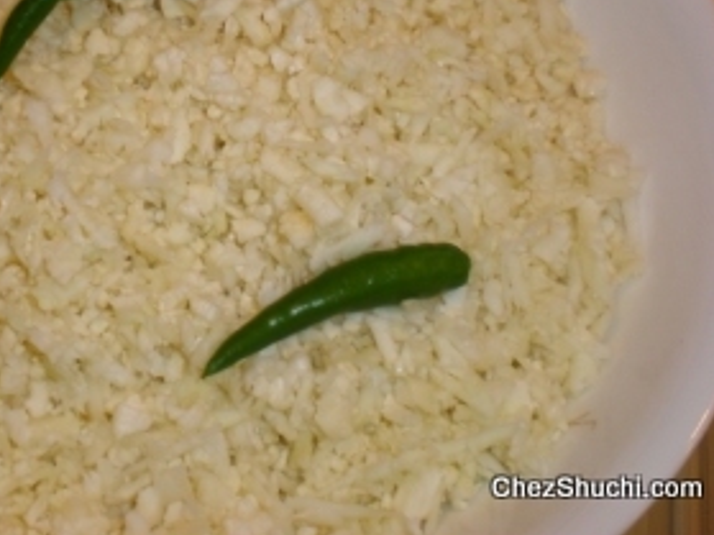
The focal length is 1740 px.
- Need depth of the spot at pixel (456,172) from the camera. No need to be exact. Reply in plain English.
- The camera sees the spot at pixel (456,172) at a depth of 368 millimetres.
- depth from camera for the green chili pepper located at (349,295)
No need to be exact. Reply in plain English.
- Seen from the camera, the green chili pepper located at (349,295) lies at a depth of 343 millimetres.
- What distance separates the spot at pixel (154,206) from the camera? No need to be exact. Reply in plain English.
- Measured from the camera, the spot at pixel (154,206) is 360 millimetres away.
